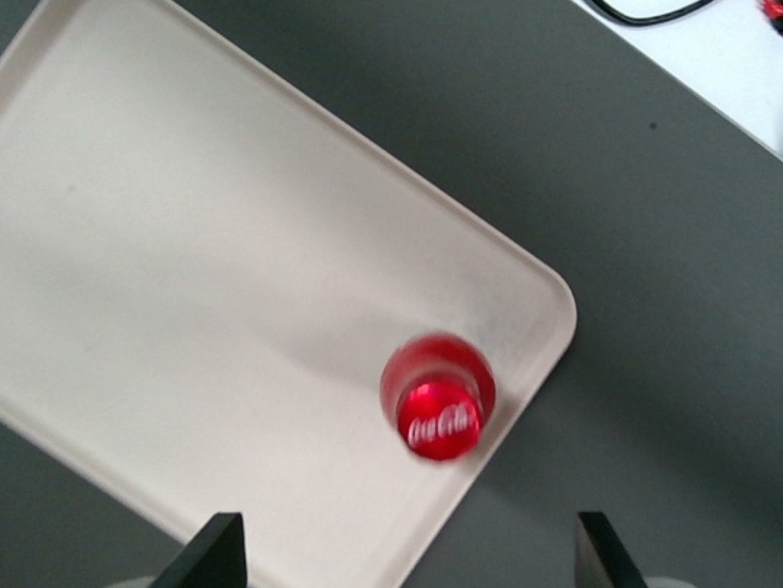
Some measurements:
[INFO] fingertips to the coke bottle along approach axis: 7.3 centimeters
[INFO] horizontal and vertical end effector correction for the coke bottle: 0.9 centimeters to the right and 1.7 centimeters up
